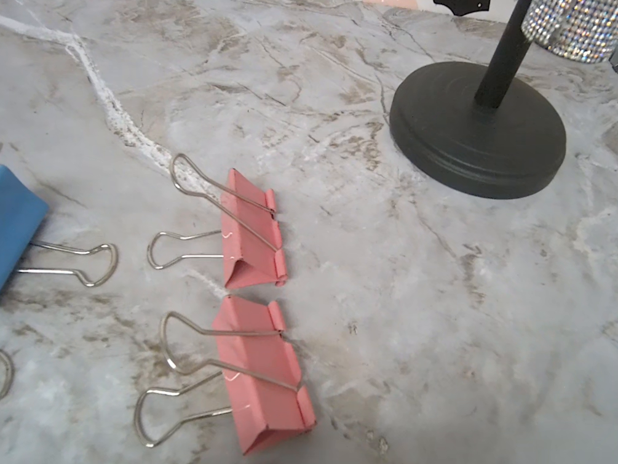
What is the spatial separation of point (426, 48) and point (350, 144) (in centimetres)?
13.5

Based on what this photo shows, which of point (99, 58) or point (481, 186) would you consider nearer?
point (481, 186)

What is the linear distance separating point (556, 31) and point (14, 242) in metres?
0.233

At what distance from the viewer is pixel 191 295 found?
18.3cm

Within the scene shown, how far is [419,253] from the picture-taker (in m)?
0.204

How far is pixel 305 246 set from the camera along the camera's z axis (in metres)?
0.203

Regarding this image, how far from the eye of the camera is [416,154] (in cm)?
23.9

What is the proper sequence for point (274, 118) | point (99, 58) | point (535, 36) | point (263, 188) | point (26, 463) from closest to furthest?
point (26, 463), point (535, 36), point (263, 188), point (274, 118), point (99, 58)

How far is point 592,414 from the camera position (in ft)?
0.512

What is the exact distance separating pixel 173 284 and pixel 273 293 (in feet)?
0.142

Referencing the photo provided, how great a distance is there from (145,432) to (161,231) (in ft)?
0.284

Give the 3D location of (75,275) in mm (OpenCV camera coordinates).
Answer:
(-98, 18, 186)

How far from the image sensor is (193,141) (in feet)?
0.803

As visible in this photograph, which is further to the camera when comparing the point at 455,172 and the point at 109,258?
the point at 455,172

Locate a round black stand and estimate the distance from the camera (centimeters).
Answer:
[476,127], 23.7 centimeters

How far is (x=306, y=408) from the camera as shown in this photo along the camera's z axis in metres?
0.147

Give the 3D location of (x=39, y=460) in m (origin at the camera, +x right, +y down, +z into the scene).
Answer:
(-0.089, 0.071, 0.142)

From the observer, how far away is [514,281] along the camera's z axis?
0.643 ft
